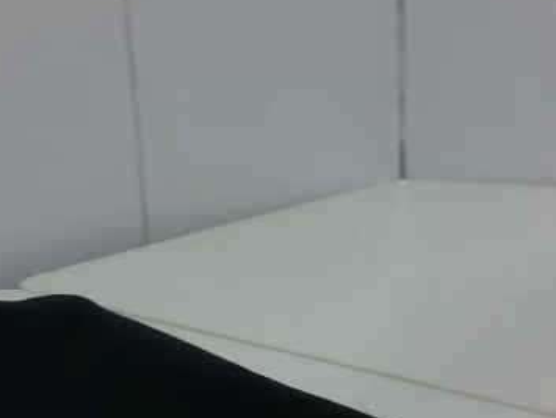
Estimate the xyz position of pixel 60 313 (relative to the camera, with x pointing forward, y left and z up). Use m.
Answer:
(0.635, 0.148, -0.071)

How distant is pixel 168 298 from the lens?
2.460ft

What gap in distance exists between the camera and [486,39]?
1.116 meters

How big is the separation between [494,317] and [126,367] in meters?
0.258

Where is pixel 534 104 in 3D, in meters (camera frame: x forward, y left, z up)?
(1.094, -0.283, 0.115)

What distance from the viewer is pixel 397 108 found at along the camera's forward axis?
1213 millimetres

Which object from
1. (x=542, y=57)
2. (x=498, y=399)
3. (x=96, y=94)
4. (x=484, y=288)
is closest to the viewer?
(x=498, y=399)

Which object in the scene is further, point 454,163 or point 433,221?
point 454,163

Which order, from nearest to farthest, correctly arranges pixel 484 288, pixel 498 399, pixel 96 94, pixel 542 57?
pixel 498 399 < pixel 484 288 < pixel 96 94 < pixel 542 57

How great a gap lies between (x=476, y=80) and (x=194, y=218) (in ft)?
1.225

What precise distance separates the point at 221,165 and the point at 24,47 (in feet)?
0.871

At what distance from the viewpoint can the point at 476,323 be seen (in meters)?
0.635

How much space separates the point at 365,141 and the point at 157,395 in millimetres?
732

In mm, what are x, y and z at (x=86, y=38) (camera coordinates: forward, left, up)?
(898, 181, 162)

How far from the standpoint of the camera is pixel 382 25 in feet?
3.848

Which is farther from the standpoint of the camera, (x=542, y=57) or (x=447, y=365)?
(x=542, y=57)

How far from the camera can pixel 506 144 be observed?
112.6 cm

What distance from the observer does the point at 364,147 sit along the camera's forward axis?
1185 mm

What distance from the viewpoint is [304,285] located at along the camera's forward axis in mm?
763

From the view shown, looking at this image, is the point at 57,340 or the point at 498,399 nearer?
the point at 498,399

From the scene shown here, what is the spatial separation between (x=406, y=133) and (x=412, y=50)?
0.102m

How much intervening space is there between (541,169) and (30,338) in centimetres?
69.7

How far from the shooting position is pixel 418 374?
0.545m
